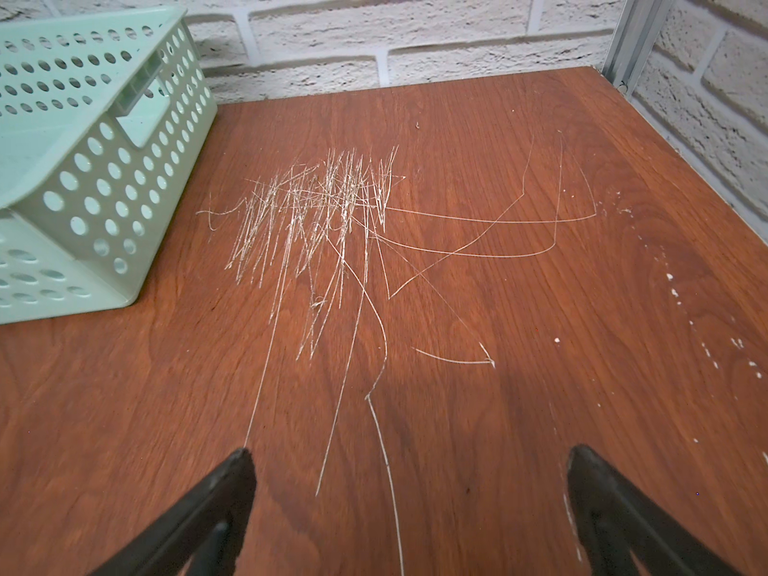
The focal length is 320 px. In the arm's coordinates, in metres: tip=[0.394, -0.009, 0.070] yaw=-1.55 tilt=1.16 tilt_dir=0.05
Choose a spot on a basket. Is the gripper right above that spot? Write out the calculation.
Basket: at (109, 199)
Spot straight below the gripper: (428, 501)
Error right in the image ≈ -0.185 m
Error up in the image ≈ 0.135 m
Image right, in the arm's axes = (cos(yaw), sin(yaw)) = (cos(-1.55), sin(-1.55)) = (0.021, -1.000)
Image up, in the arm's axes = (-sin(yaw), cos(yaw)) = (1.000, 0.021)
Move = error right · image right + error up · image up = -0.185 · (0.021, -1.000) + 0.135 · (1.000, 0.021) = (0.131, 0.188) m
Target = tip + move = (0.394, -0.009) + (0.131, 0.188) = (0.525, 0.179) m
Length of the move = √(0.131² + 0.188²) = 0.229 m
Lined up (within 0.02 m)? 0.229 ≥ 0.02, so no
